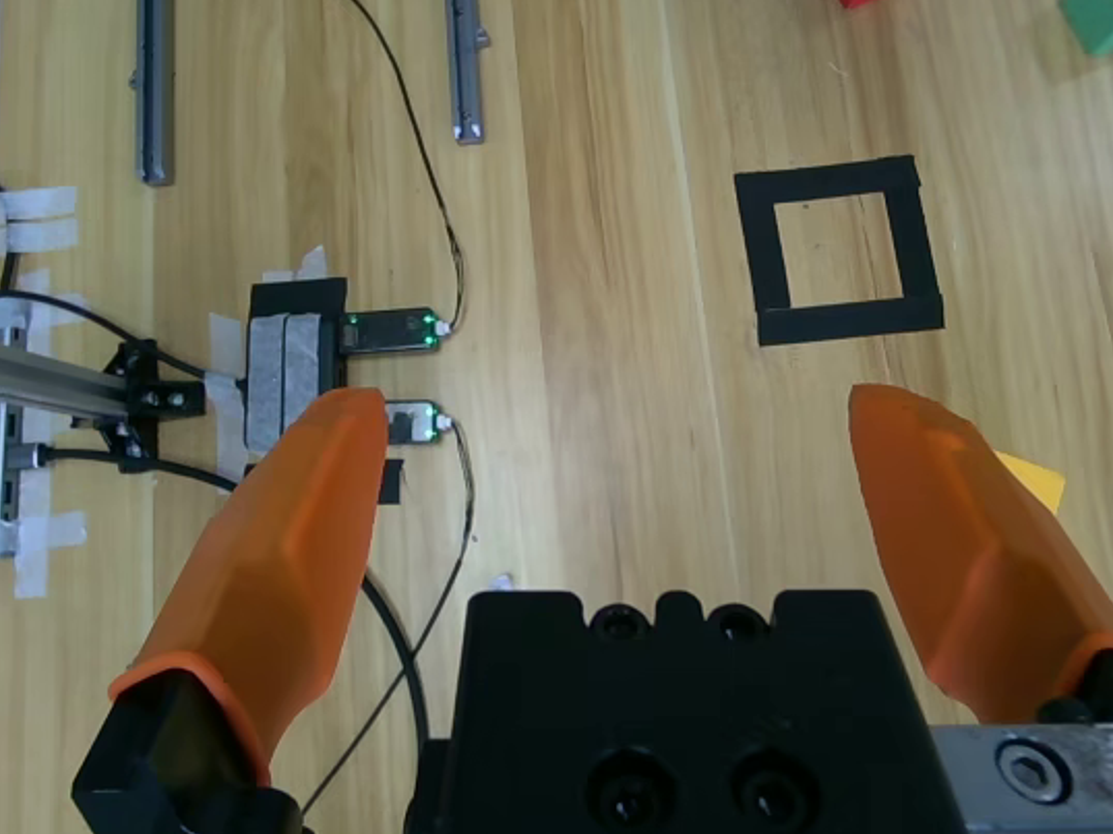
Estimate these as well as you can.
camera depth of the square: 18.2 inches.
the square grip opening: 4.1 inches.
